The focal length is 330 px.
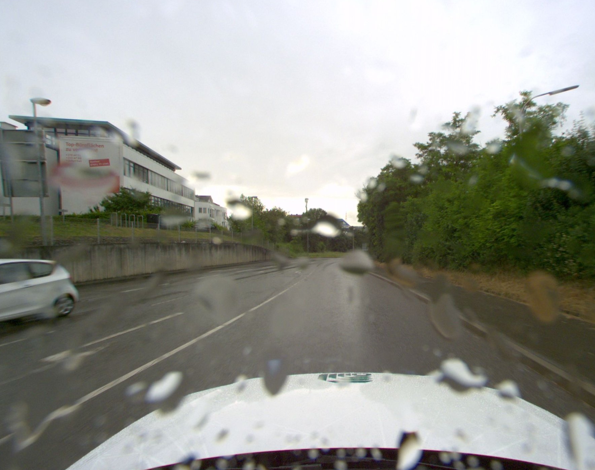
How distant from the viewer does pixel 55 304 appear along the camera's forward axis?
8.83 m

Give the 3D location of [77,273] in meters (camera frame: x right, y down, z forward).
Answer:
(-5.77, 1.03, 9.59)

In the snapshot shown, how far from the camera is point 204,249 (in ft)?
95.3

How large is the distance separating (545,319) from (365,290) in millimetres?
6859

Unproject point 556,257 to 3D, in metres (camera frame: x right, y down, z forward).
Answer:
(6.77, 0.56, 7.72)

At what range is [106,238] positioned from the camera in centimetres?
1885

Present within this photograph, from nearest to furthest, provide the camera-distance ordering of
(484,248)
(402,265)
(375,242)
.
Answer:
(484,248) → (402,265) → (375,242)

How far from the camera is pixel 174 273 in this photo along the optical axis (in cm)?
2344

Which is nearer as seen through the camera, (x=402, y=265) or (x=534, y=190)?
(x=534, y=190)

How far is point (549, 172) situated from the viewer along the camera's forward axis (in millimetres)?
8641

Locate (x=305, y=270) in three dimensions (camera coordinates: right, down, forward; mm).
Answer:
(810, 2840, 26462)

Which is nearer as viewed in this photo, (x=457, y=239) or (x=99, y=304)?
(x=99, y=304)

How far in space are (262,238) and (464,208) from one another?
32.6 m

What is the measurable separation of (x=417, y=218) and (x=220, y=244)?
18.5m

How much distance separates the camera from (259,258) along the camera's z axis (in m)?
43.2

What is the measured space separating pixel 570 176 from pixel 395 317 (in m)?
6.27

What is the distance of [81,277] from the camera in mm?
9603

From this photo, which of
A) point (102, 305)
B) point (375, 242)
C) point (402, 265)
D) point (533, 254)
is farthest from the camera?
point (375, 242)

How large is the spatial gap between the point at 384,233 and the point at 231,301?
22780 mm

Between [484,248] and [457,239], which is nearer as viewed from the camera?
[484,248]

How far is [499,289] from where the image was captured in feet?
30.9

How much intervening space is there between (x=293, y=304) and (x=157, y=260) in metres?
16.0

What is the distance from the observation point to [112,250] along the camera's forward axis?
19002 mm
